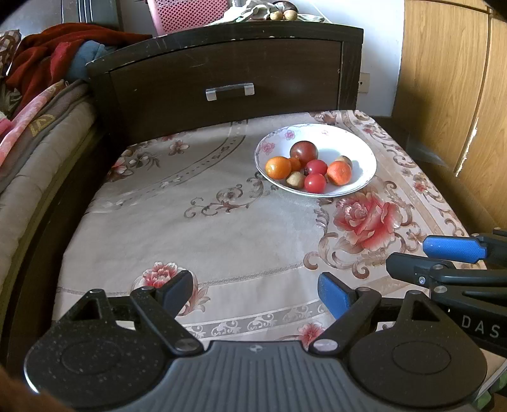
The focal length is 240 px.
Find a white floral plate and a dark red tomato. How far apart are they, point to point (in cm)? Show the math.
White floral plate: pixel (333, 142), depth ≈ 37.7 cm
Dark red tomato: pixel (314, 182), depth ≈ 29.7 cm
Difference in the image plane ≈ 10.3 cm
Depth difference = 37.7 - 29.7 = 8.0 cm
Distance = sqrt(difference in the image plane^2 + depth difference^2) = sqrt(10.3^2 + 8.0^2) = 13.0 cm
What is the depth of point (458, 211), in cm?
59.0
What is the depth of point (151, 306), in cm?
8.3
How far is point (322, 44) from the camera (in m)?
0.349
